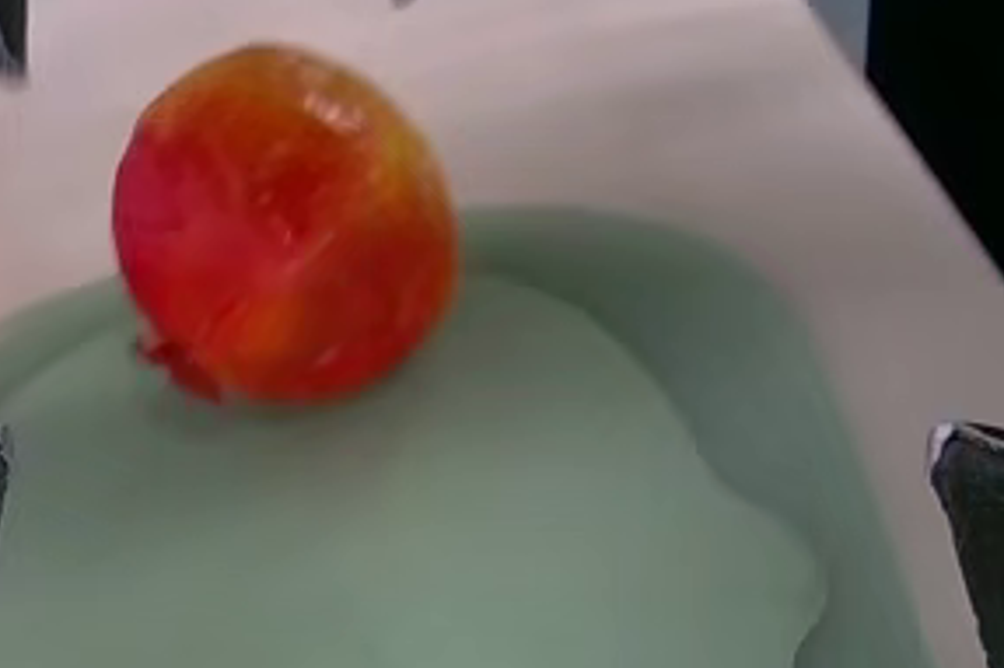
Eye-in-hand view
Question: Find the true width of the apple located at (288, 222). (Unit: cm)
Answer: 6.5 centimeters

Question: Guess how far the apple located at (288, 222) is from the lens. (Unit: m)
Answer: 0.246 meters

